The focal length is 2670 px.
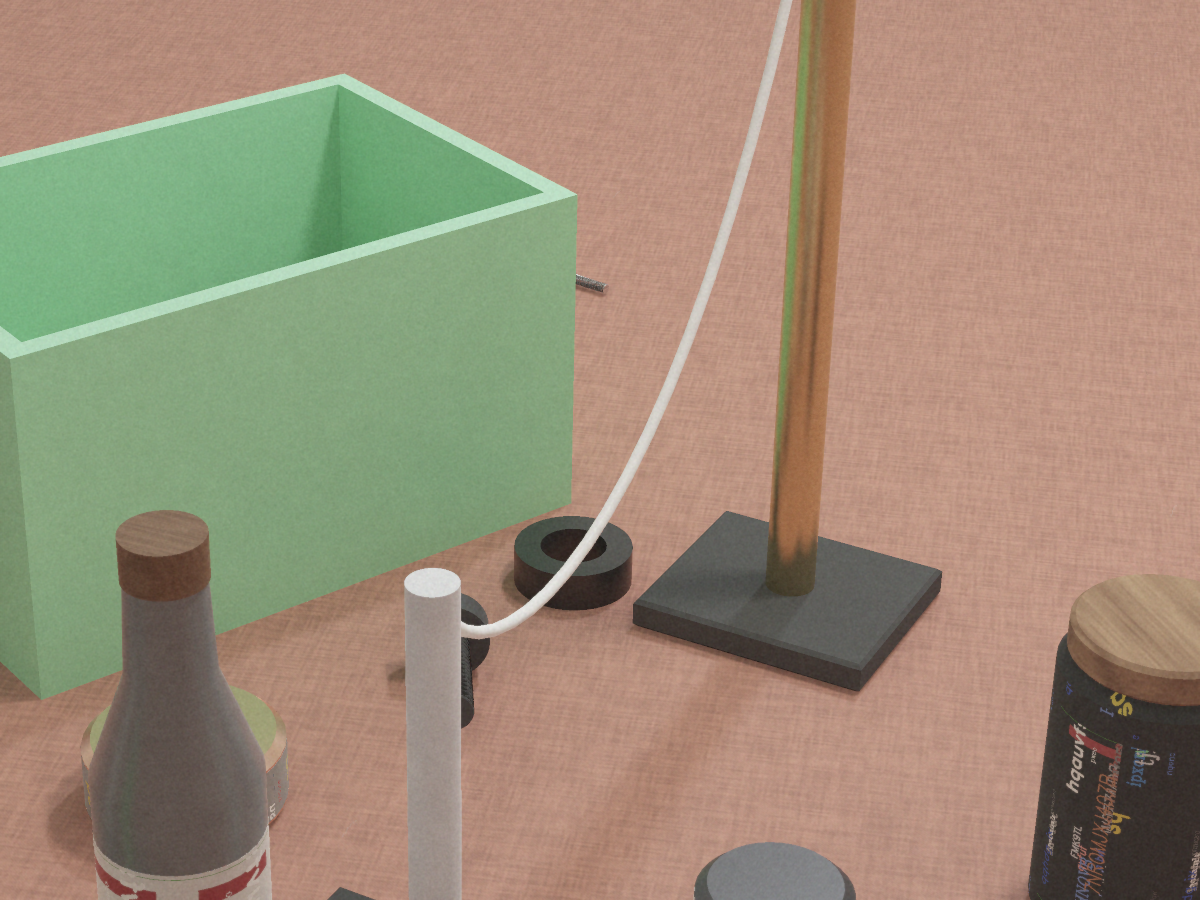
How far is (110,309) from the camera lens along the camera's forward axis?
1363 millimetres

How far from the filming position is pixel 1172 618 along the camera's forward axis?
3.326 feet

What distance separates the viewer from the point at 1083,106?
186.8 cm

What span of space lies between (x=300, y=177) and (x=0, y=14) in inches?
26.38

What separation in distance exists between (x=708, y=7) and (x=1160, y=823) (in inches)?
44.89

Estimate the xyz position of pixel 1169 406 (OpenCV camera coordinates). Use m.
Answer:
(0.313, -0.024, 1.467)

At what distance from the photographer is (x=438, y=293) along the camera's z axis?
1245 millimetres

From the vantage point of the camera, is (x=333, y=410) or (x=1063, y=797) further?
(x=333, y=410)

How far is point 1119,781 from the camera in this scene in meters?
1.004

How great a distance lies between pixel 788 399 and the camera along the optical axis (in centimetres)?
120.7

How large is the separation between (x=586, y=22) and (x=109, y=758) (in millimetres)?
1195

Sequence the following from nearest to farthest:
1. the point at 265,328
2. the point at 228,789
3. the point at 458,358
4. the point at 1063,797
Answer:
1. the point at 228,789
2. the point at 1063,797
3. the point at 265,328
4. the point at 458,358

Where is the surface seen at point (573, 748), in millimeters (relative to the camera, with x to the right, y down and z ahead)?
(-12, 131, 1167)

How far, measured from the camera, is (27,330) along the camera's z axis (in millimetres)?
1337

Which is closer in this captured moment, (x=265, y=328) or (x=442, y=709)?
(x=442, y=709)

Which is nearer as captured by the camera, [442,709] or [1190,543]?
[442,709]

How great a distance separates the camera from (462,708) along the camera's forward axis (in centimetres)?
115.5

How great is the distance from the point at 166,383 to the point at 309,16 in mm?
882

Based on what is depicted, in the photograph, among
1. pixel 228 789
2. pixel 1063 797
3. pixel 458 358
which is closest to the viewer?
pixel 228 789

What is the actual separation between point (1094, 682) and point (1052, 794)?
0.059m

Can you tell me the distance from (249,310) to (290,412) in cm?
6.0

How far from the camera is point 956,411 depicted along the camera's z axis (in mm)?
1456

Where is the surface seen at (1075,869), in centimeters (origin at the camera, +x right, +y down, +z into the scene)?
(18.4, 16.2, 103.4)
